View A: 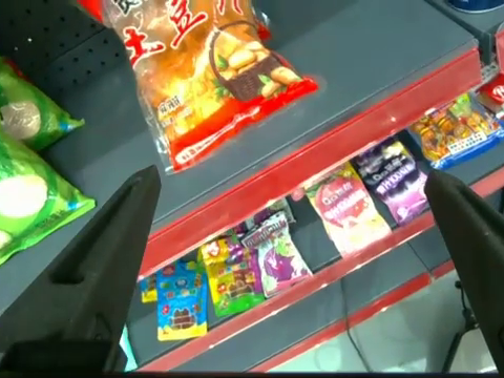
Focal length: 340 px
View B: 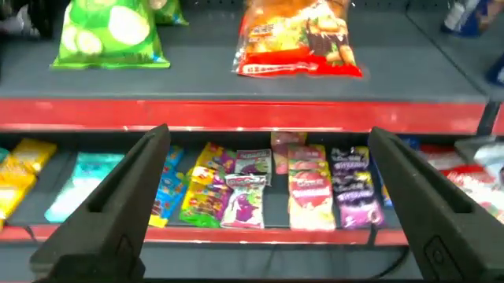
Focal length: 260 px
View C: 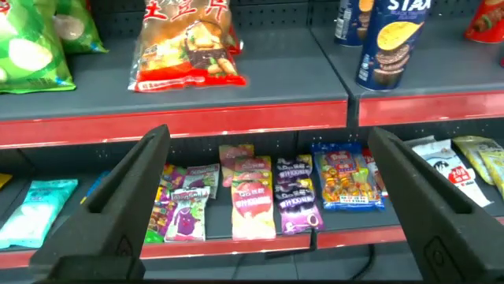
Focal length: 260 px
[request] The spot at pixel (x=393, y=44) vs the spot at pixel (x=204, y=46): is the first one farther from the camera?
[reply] no
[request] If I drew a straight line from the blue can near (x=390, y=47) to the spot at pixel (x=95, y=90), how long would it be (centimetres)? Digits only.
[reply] 44.9
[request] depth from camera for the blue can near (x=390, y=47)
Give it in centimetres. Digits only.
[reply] 34.2
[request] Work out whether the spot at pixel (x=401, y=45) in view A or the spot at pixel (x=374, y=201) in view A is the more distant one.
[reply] spot at pixel (x=374, y=201) in view A
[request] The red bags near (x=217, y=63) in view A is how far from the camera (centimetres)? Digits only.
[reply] 33.9
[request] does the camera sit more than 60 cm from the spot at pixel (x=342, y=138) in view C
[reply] yes
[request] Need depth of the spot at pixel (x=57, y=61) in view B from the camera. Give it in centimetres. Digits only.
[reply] 37.6
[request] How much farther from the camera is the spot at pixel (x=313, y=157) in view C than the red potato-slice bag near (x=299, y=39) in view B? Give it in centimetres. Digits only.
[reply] 45.3
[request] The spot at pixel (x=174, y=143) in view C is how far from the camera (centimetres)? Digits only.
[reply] 81.9
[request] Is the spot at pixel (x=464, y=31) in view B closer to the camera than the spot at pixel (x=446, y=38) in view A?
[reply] no
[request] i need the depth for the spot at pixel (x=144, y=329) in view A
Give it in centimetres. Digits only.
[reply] 77.1
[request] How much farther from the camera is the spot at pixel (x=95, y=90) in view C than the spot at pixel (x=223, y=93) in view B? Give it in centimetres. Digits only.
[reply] 8.4
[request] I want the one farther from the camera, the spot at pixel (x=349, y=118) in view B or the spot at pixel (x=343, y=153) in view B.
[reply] spot at pixel (x=343, y=153) in view B
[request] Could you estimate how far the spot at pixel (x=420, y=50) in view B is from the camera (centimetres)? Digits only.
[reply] 42.7
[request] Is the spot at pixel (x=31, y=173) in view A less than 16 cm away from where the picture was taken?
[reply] no
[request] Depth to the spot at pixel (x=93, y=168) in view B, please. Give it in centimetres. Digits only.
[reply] 72.4
